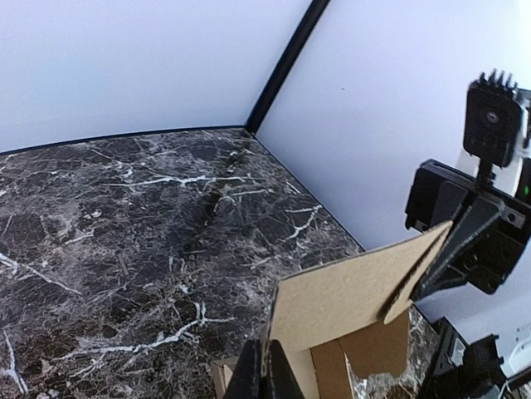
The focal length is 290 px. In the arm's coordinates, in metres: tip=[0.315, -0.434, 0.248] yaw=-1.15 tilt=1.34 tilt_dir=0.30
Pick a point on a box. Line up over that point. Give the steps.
Box: pixel (338, 315)
Going straight down, the gripper lands: below the picture
Offset right in the picture ~ 0.029 m
Offset up in the picture ~ 0.016 m
Picture right, in the arm's axes = (cos(yaw), sin(yaw)) = (cos(-1.15), sin(-1.15)) = (0.408, -0.913)
Picture up, in the arm's axes = (-sin(yaw), cos(yaw)) = (0.913, 0.408)
Move = offset right * picture right + offset up * picture up = 0.029 * (0.408, -0.913) + 0.016 * (0.913, 0.408) = (0.026, -0.020) m
Goal = tip + move = (0.315, -0.434) + (0.026, -0.020) = (0.341, -0.454) m
Length of the move = sqrt(0.026**2 + (-0.020)**2) = 0.033 m
Already lined up (within 0.02 m)? 0.033 >= 0.02, so no
